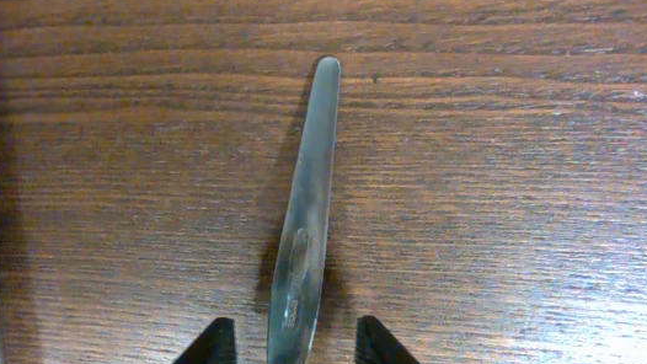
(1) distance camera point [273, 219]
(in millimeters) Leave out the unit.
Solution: 104
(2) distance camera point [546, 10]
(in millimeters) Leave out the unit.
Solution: 92
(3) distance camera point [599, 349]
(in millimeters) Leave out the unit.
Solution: 99
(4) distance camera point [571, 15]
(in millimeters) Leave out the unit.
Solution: 92
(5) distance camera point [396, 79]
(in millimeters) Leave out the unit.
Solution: 97
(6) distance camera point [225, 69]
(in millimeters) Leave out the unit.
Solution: 101
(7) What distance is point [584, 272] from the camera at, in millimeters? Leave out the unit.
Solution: 98
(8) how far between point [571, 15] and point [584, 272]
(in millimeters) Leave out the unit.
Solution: 59
